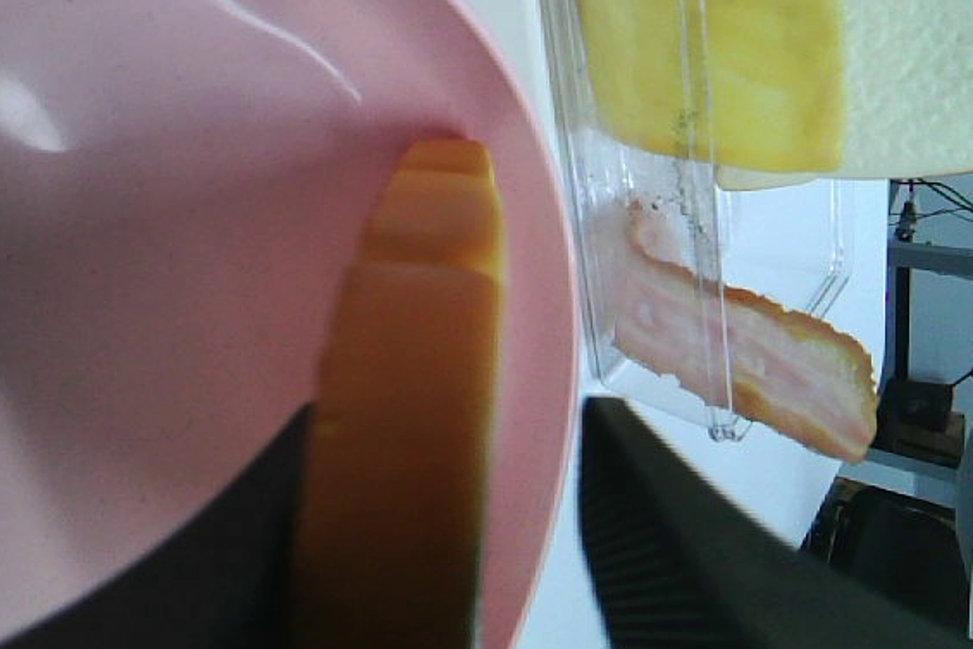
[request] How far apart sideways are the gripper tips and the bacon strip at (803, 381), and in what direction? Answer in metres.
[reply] Best guess: 0.100 metres right.
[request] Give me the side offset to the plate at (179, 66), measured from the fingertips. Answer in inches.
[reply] 2.0 inches left, approximately.
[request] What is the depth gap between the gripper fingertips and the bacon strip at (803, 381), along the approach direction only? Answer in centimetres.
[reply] Roughly 11.0 centimetres.
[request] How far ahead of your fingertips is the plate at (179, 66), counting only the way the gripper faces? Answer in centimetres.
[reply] About 5.7 centimetres.
